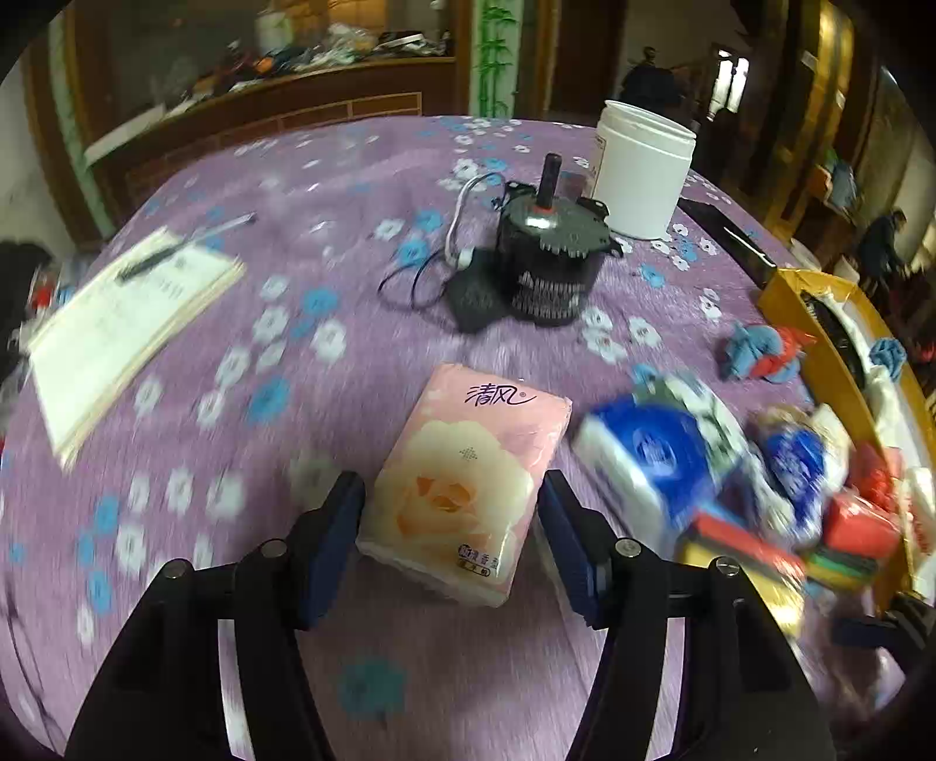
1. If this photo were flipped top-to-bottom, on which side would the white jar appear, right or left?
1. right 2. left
1.
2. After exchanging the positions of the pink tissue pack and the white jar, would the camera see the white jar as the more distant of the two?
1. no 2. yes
1.
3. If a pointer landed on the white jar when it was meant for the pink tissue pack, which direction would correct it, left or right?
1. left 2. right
1.
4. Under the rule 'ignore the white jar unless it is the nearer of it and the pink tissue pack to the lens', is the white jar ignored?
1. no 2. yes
2.
